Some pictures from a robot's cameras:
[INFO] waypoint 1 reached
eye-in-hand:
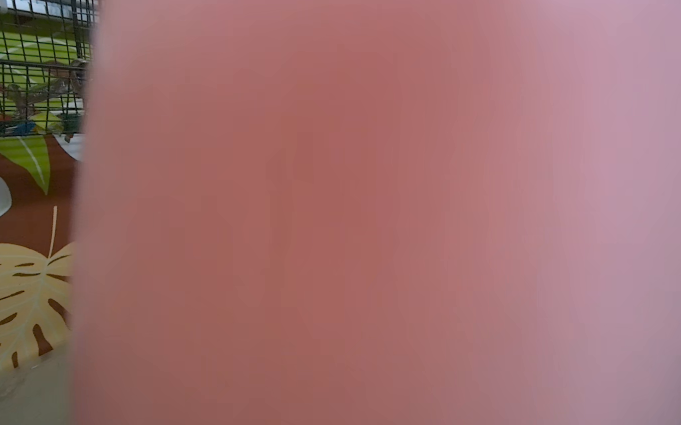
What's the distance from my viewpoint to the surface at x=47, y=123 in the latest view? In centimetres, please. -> Somewhere near 26.5 centimeters.
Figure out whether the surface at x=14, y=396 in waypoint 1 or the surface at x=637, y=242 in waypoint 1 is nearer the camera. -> That's the surface at x=637, y=242 in waypoint 1.
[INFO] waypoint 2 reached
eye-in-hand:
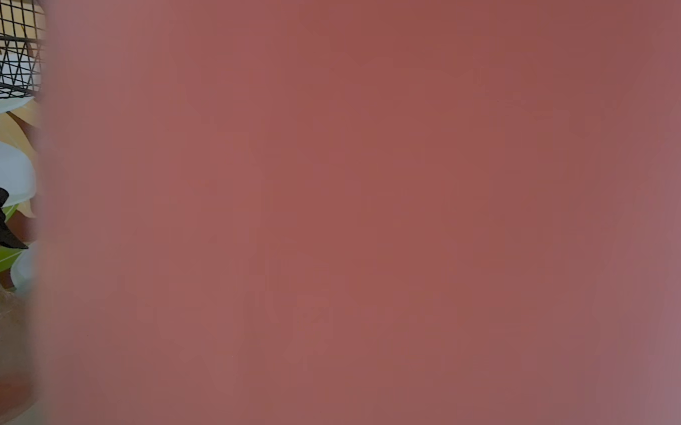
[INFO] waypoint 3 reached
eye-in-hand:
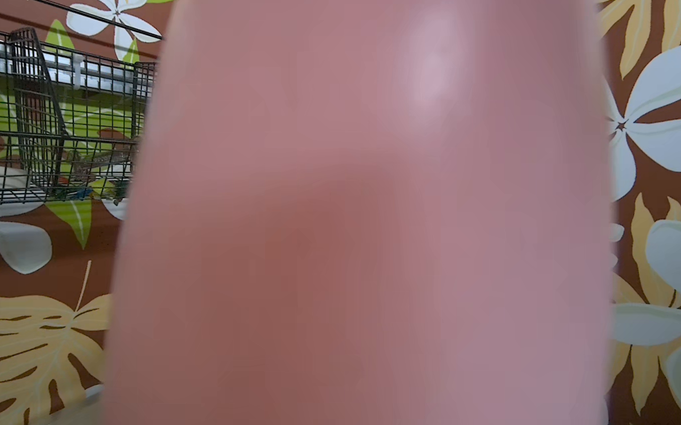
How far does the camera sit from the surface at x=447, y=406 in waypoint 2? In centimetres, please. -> About 6.3 centimeters.
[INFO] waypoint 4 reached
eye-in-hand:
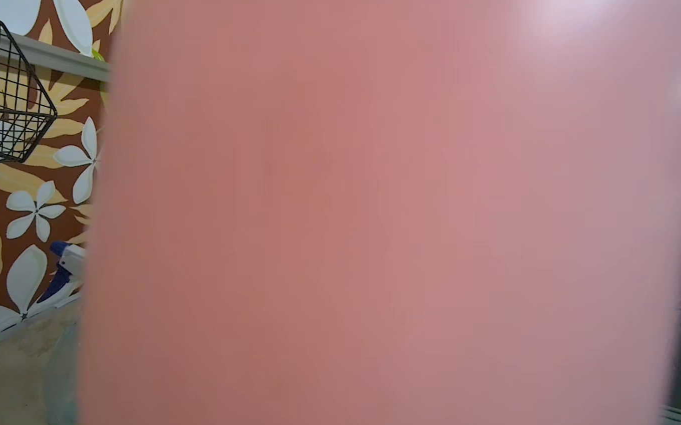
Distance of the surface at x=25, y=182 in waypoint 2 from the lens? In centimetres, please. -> Its depth is about 46.2 centimeters.
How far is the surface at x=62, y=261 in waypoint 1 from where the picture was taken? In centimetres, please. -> 42.6 centimeters from the camera.
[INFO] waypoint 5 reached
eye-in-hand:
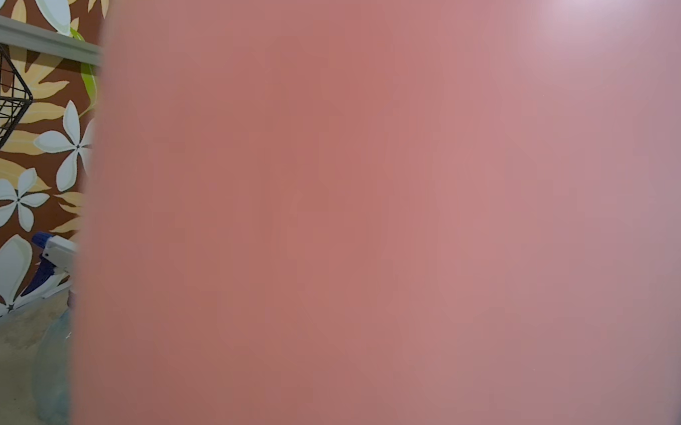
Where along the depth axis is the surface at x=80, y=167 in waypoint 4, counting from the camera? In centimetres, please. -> 57.8 centimeters from the camera.
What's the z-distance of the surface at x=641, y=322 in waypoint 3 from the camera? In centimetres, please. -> It's 53.0 centimeters away.
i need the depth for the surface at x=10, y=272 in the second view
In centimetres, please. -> About 46.8 centimeters from the camera.
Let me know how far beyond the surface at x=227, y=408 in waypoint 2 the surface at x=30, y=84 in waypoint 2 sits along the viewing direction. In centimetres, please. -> 33.8 centimeters behind.
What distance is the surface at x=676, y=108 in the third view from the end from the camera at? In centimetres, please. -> 47.7 centimeters.
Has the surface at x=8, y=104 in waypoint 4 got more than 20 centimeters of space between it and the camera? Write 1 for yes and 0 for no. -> 1
